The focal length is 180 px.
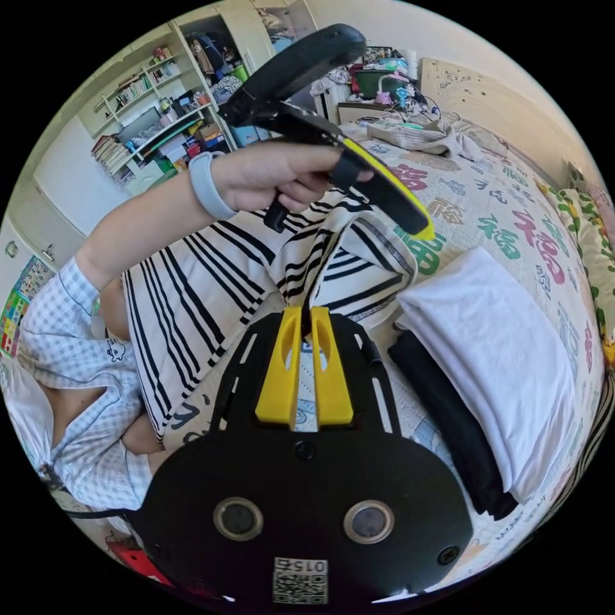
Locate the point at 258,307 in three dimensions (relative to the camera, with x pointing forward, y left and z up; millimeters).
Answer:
(256, 73, 8)

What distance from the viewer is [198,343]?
10.14 inches

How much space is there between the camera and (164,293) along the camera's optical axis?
32.4 cm

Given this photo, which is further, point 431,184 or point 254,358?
point 431,184

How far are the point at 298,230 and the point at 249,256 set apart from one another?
95 mm

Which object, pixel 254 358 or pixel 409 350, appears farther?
pixel 409 350

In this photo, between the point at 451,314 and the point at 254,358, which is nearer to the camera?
the point at 254,358

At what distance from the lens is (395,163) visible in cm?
35.7

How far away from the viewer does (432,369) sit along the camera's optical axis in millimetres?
151

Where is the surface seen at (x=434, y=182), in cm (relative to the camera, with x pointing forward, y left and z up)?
(29.9, -30.3, 31.1)

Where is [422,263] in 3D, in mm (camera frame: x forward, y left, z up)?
(228, -168, 72)

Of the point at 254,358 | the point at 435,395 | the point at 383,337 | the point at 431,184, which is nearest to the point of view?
the point at 254,358

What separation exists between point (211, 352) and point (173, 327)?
115 millimetres

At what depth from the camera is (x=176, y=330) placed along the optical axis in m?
0.277

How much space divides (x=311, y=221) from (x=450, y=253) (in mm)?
239

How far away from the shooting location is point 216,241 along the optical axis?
34.3 cm

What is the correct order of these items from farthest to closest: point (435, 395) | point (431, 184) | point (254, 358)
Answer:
point (431, 184) > point (435, 395) > point (254, 358)

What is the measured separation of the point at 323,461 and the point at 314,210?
35.5cm

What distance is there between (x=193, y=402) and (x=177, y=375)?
2.25 inches

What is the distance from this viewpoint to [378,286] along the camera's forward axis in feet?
0.720

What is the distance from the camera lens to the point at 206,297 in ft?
0.944

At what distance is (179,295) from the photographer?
12.12 inches

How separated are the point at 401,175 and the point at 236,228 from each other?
411 mm
